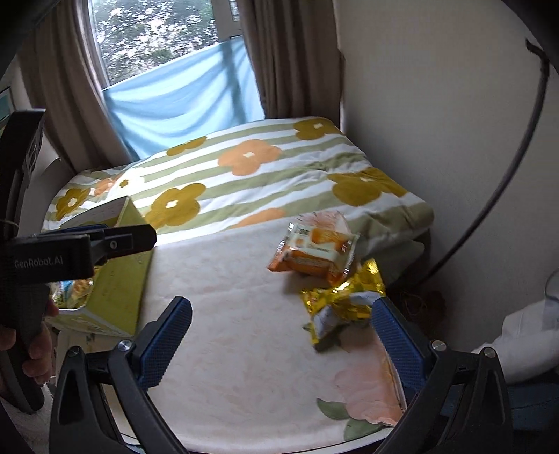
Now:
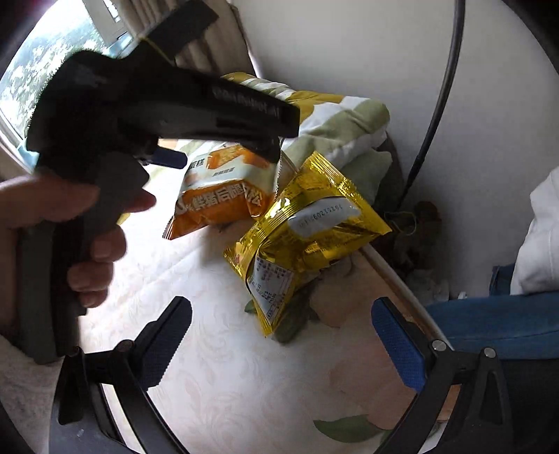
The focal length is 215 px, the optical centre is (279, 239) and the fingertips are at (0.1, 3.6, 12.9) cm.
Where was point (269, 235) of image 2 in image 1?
[338, 298]
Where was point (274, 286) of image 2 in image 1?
[329, 321]
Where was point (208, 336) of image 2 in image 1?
[275, 334]
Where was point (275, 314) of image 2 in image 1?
[323, 334]
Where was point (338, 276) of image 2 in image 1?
[358, 326]
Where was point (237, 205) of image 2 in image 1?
[321, 271]
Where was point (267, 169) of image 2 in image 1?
[343, 255]
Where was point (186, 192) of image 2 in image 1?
[295, 251]
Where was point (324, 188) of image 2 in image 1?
[370, 284]
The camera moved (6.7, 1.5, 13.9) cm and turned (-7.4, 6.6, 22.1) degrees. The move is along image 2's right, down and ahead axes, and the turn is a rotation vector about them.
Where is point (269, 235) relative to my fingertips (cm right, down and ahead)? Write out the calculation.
Match in image 1: (338, 298)
Lens distortion: too large to triangulate
Depth: about 13.4 cm
Right of the camera = (x - centre x) * depth / focal length = (269 - 279) * 13.4 / 215 = -0.6 cm
Down from the camera = (y - centre y) * depth / focal length = (235 - 239) * 13.4 / 215 = -0.2 cm
Offset = (right, down, depth) - fingertips = (-0.6, -0.2, 13.4) - (0.1, 3.6, 12.9) = (-0.7, -3.8, 0.5) cm
Is that point where the fingertips would close? no
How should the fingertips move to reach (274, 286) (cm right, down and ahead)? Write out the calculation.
Match in image 1: (329, 321)
Lens distortion: too large to triangulate
Depth: about 14.0 cm
Right of the camera = (x - centre x) * depth / focal length = (274 - 279) * 14.0 / 215 = -0.3 cm
Down from the camera = (y - centre y) * depth / focal length = (286 - 239) * 14.0 / 215 = 3.1 cm
Offset = (right, down, depth) - fingertips = (-0.3, 3.1, 14.0) - (0.1, 3.6, 12.9) = (-0.4, -0.5, 1.1) cm
Is that point where the fingertips would close? maybe
